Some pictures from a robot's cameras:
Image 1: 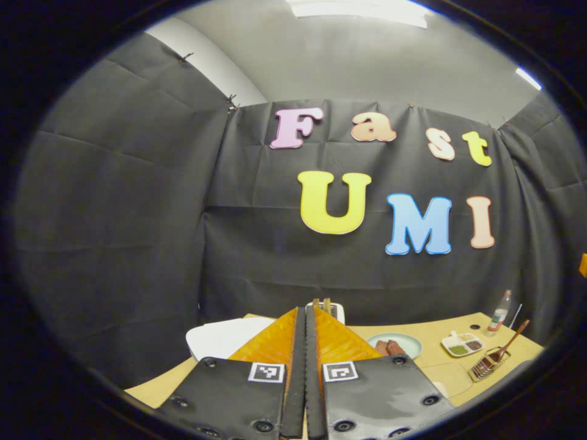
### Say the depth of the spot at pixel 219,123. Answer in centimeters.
110.0 cm.

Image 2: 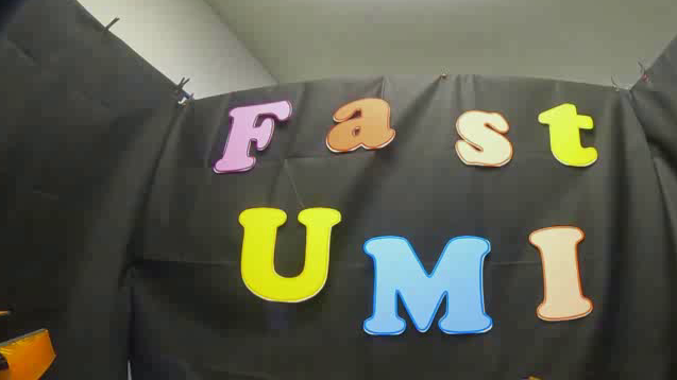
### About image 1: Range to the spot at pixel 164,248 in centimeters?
76.6 cm.

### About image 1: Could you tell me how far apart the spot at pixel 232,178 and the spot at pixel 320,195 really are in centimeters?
50.8 cm.

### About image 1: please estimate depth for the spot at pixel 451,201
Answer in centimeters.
71.2 cm.

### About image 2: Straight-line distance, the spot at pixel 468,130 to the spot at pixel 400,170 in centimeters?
27.4 cm.

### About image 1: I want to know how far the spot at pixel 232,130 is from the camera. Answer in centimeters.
114.9 cm.

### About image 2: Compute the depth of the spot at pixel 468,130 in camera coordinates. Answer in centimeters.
103.5 cm.

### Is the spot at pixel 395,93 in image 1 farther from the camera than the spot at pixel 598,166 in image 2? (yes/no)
Yes.

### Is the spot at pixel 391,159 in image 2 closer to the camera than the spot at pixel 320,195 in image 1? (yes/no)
No.

